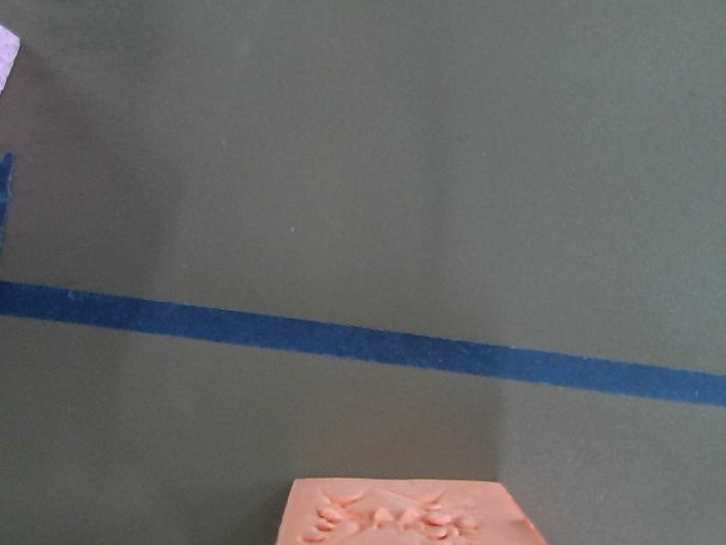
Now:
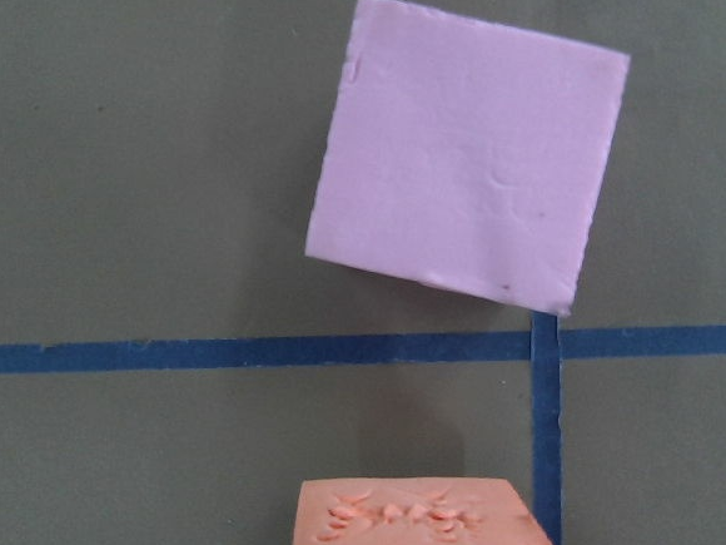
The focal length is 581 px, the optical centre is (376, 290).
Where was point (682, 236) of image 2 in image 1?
[151, 197]
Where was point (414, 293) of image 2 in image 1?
out of view
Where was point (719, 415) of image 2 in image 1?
[166, 406]
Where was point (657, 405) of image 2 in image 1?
[97, 383]
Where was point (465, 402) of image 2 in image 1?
out of view
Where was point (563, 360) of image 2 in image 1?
out of view
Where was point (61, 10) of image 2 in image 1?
out of view
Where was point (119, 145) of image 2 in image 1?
out of view
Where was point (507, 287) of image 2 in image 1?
out of view
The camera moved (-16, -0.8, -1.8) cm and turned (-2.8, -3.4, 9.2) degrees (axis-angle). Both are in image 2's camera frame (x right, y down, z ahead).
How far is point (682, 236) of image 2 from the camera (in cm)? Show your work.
In image 1: (151, 197)
Lens distortion: small
Corrected for the turn = (151, 197) rotated by (2.8, 3.4, -9.2) degrees = (174, 204)
Disparity in x = 174 - 682 = -508 px
Pixels from centre = 174 - 376 = -202 px
Depth = (focal length * move right - pixels from centre * move ahead) / disparity = (581 * (-16) - (-202) * (-1.8)) / (-508) = (-9296 - 363.6) / (-508) = -9659.6 / (-508) = 19.0 cm
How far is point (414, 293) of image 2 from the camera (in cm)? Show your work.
In image 1: out of view, so can't triangulate
Depth ≈ 19.2 cm
